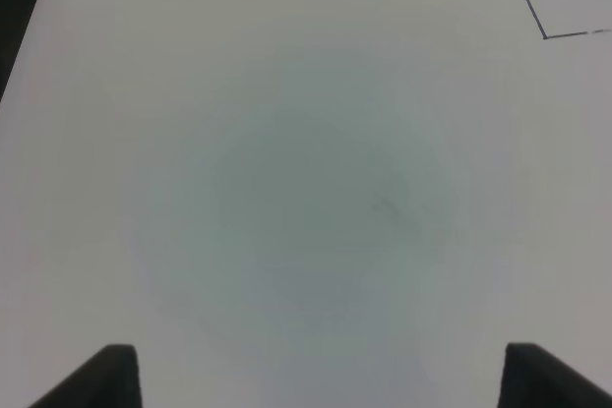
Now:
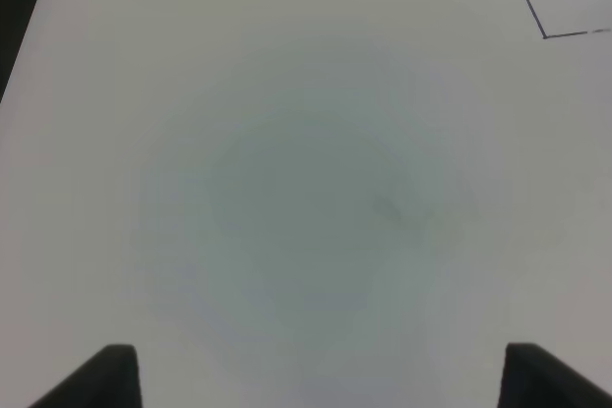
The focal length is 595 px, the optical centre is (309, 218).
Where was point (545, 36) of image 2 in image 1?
[545, 37]
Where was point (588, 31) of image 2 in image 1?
[589, 32]
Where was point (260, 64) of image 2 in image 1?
[260, 64]
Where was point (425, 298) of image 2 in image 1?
[425, 299]
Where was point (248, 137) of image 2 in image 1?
[248, 137]
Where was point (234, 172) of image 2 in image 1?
[234, 172]
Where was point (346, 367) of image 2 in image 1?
[346, 367]
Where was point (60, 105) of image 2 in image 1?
[60, 104]
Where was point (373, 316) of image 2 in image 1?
[373, 316]
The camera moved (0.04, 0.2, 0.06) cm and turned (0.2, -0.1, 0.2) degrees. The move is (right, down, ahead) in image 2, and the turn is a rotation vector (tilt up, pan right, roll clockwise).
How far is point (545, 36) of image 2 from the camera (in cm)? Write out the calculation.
Same point in image 1: (545, 37)
Lens distortion: small
Corrected for the turn = (545, 37) rotated by (-0.2, 0.1, -0.2) degrees = (545, 38)
Disparity in y = 38 - 36 = 2 px, too small to triangulate
Depth ~ 50.3 cm
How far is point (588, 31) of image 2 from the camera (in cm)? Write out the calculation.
Same point in image 1: (589, 32)
Lens distortion: small
Corrected for the turn = (589, 32) rotated by (-0.2, 0.1, -0.2) degrees = (589, 33)
Disparity in y = 33 - 31 = 2 px, too small to triangulate
Depth ~ 50.3 cm
